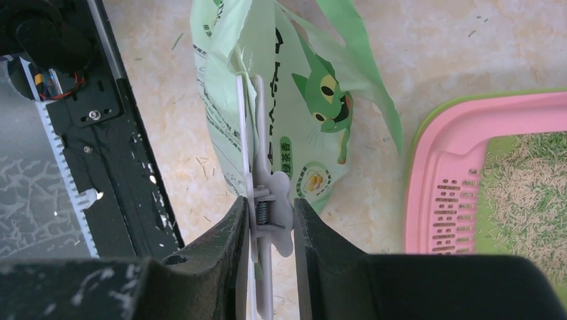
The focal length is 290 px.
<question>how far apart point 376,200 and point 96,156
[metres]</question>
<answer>about 0.392 metres</answer>
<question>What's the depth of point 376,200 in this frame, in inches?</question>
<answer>about 15.6 inches</answer>
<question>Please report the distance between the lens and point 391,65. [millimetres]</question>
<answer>about 383 millimetres</answer>
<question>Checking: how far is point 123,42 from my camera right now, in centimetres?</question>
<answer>about 40.0 centimetres</answer>
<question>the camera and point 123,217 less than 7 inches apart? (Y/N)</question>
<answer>N</answer>
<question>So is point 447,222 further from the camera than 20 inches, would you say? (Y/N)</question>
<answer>N</answer>
